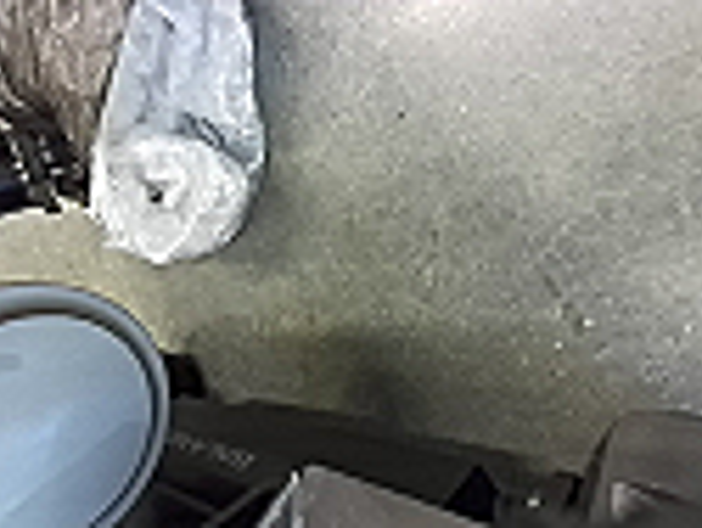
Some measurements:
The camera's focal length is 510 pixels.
> Between the surface at (603, 294) and the surface at (249, 188), what's the distance (m)?
0.299
> Depth estimate for the surface at (452, 227), please. (in m)
0.378
> Let me know the depth of the surface at (356, 137). (in m)
0.415
> Straight-line distance, the surface at (193, 480) to the surface at (452, 227) (m)?
0.242
> What distance is the surface at (30, 126) from the camera at (m)?
0.474
> Can you tell how far the surface at (193, 480) is from the camera (m)?
0.315
> What depth would a depth sensor at the camera report for the surface at (603, 294) (m)?
0.318
> For this image, determine the depth of the surface at (249, 188). (in m)
0.454
